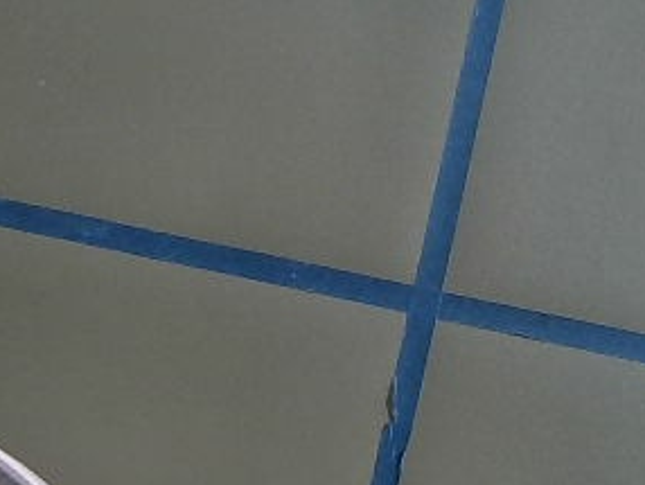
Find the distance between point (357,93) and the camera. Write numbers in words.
three hundred eighty-one millimetres
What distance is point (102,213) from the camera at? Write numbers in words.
three hundred seventy-seven millimetres
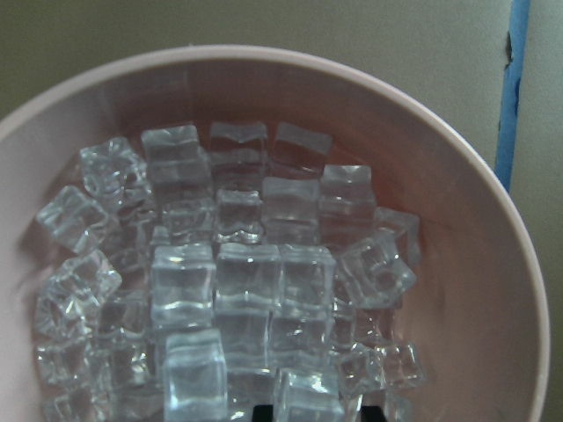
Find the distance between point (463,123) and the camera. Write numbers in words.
two hundred sixteen millimetres
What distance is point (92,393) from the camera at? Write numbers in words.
one hundred sixty-seven millimetres
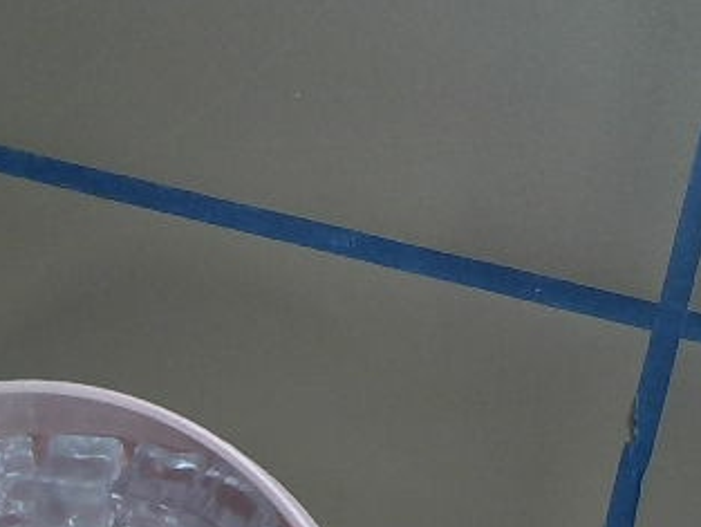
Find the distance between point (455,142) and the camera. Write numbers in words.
three hundred seventy-nine millimetres
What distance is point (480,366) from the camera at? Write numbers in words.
three hundred sixty-five millimetres
